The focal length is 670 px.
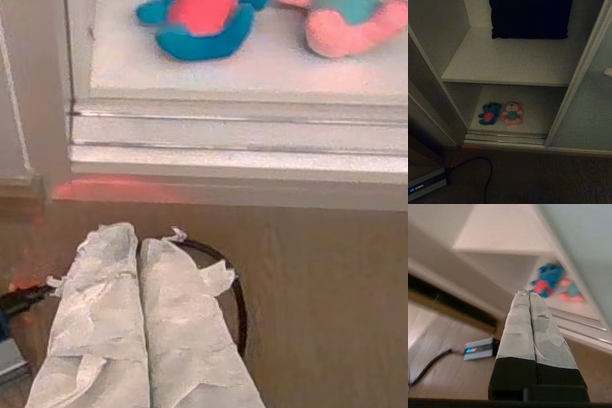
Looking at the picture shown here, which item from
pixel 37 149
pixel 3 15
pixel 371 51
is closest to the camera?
pixel 3 15

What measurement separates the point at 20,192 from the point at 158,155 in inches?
6.70

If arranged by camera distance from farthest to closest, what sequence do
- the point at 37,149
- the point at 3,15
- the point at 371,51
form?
the point at 371,51 → the point at 37,149 → the point at 3,15

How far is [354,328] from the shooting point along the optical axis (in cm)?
80.9

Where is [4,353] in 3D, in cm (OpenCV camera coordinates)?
(-21.1, 15.7, 68.0)

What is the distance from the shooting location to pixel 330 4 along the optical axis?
0.85 metres

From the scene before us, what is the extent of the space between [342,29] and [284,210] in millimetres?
216

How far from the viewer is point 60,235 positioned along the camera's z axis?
32.20 inches

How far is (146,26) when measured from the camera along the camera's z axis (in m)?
0.89

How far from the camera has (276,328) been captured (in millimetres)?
796

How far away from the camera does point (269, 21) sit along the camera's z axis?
0.92 meters

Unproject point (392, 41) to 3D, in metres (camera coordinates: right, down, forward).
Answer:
(0.222, -0.199, 0.924)

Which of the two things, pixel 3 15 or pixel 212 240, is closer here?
pixel 3 15

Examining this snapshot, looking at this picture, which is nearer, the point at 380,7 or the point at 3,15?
the point at 3,15

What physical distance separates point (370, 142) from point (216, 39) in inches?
8.53

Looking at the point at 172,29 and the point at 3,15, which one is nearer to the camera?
the point at 3,15

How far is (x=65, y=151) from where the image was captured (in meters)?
0.77

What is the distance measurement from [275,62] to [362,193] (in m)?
0.19

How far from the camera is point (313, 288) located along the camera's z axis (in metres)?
0.83

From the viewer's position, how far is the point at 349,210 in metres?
0.89

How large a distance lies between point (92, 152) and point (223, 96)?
0.572 ft

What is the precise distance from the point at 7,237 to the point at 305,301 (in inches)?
14.37

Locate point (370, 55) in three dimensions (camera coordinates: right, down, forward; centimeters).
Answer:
(19.4, -17.9, 90.9)
